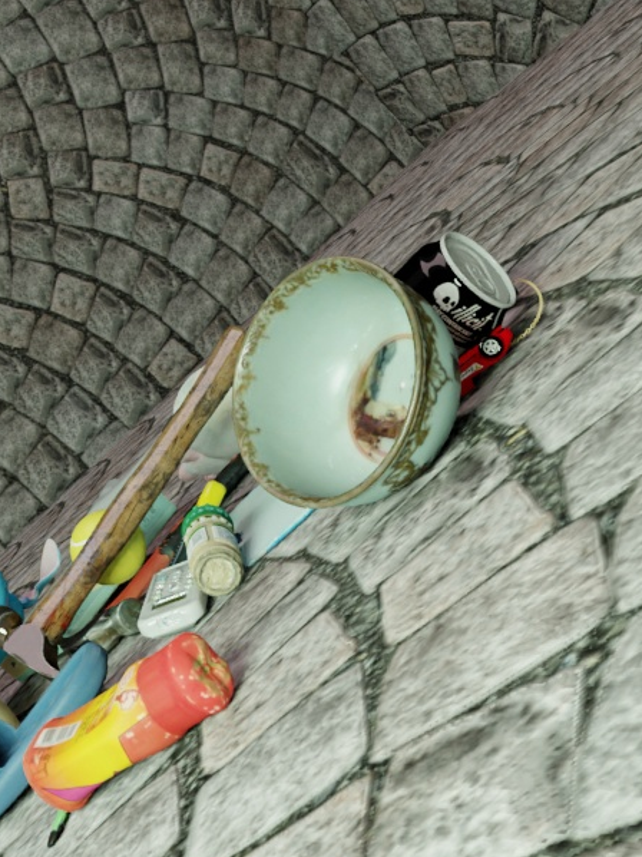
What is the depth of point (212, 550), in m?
0.964
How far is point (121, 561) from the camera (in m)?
1.091
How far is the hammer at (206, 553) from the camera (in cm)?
122.1
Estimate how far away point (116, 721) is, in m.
0.731
